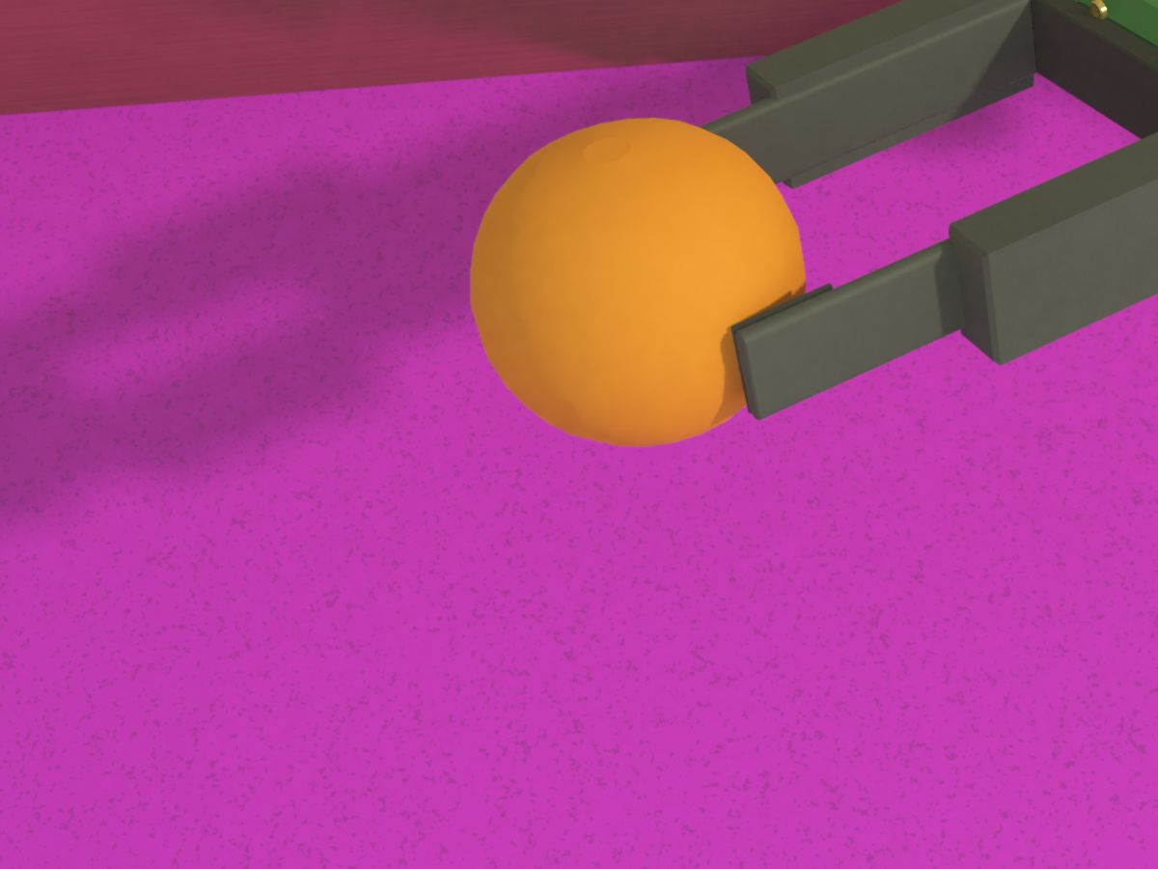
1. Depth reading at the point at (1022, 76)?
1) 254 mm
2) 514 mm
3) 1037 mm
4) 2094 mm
2
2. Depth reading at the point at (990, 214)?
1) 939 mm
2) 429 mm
2
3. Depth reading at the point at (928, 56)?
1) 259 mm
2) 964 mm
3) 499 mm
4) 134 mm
3
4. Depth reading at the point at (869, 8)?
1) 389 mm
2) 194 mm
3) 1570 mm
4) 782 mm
4
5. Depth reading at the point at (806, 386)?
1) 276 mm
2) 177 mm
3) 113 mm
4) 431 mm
4
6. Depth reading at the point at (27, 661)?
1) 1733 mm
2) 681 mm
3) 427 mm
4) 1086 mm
2
